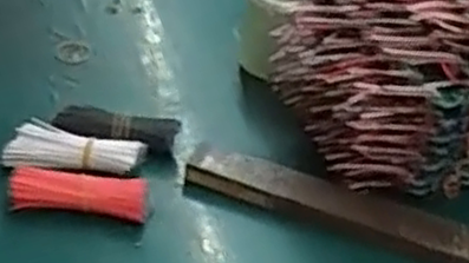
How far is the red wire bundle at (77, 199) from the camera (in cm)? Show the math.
Edges: (7, 189), (148, 202)
Physical span ≈ 9.1 cm
Span in the image = √((148 - 7)² + (202 - 189)²) = 142 px
Focal length ≈ 860 px
Depth = focal length × physical span / span in the image = 860 × 9.1 / 142 = 55.1 cm
